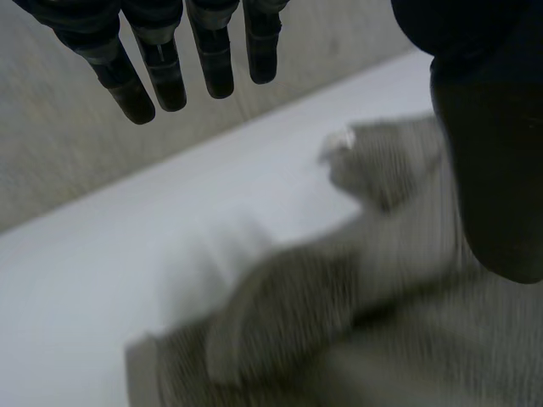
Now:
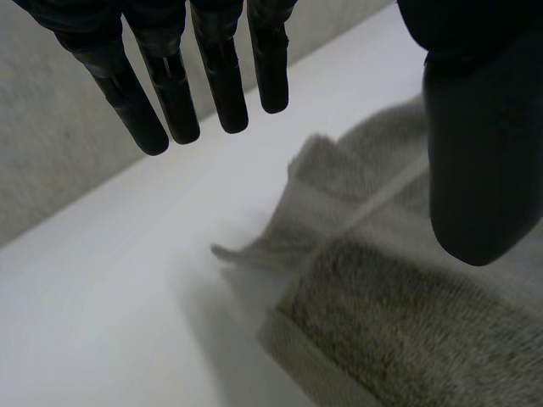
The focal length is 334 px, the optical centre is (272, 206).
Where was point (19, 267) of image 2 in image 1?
[50, 242]
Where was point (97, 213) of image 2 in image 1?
[135, 200]
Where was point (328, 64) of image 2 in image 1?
[397, 81]
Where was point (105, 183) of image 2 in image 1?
[147, 170]
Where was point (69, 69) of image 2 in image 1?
[133, 50]
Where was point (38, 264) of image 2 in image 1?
[69, 243]
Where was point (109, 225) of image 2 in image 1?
[146, 216]
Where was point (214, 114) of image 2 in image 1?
[267, 116]
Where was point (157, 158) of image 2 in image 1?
[203, 152]
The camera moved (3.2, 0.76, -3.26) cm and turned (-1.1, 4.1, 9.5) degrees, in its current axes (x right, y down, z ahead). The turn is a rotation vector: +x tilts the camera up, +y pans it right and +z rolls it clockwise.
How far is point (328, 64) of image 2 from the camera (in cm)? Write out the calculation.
Same point in image 1: (397, 81)
Lens distortion: small
With the camera's turn undone = (397, 81) rotated by (1.1, -4.1, -9.5) degrees = (349, 60)
Parallax in x = 349 - 328 = 21 px
Pixels from centre = 349 - 272 = 77 px
Depth = (focal length × move right - pixels from centre × move ahead) / parallax = (334 × 3.2 - 77 × (-3.26)) / 21 = (1068.8 - (-251.02)) / 21 = 1319.82 / 21 = 62.8 cm
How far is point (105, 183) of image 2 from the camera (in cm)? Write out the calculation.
Same point in image 1: (147, 170)
Lens distortion: small
With the camera's turn undone = (147, 170) rotated by (1.1, -4.1, -9.5) degrees = (114, 186)
Parallax in x = 114 - 105 = 9 px, too small to triangulate
Depth by eye ≈ 58.5 cm
